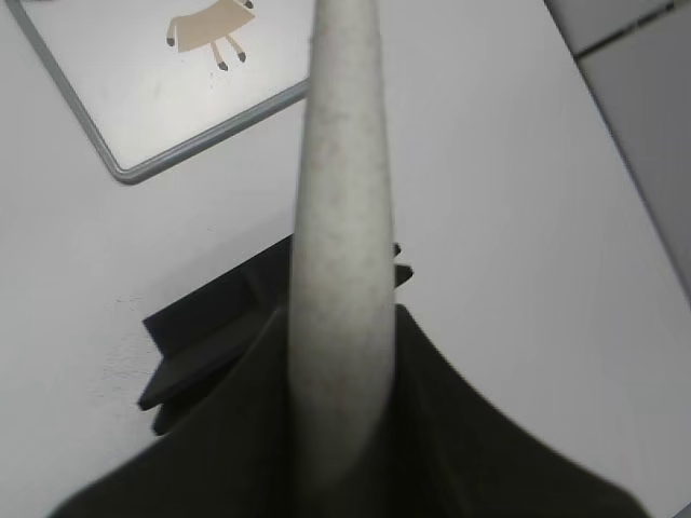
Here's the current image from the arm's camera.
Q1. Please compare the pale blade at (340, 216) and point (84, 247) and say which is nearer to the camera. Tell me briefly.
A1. Should be the pale blade at (340, 216).

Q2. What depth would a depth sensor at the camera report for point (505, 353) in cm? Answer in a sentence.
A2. The camera is 43.2 centimeters from point (505, 353).

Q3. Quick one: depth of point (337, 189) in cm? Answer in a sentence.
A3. Point (337, 189) sits about 9.4 centimeters away.

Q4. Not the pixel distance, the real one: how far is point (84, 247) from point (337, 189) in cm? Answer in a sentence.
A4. My estimate is 33.7 centimeters.

